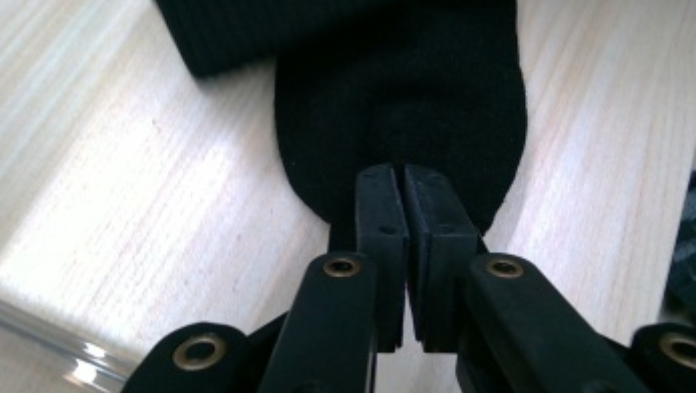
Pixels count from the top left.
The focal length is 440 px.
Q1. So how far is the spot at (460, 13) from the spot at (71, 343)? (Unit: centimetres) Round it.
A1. about 15 cm

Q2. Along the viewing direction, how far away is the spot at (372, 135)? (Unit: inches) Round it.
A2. about 5 in

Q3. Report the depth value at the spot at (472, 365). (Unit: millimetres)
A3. about 73 mm

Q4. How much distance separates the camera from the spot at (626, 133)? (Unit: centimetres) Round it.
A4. about 14 cm

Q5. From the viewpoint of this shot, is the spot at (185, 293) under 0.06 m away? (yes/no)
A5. no

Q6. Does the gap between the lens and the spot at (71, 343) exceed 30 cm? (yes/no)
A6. no

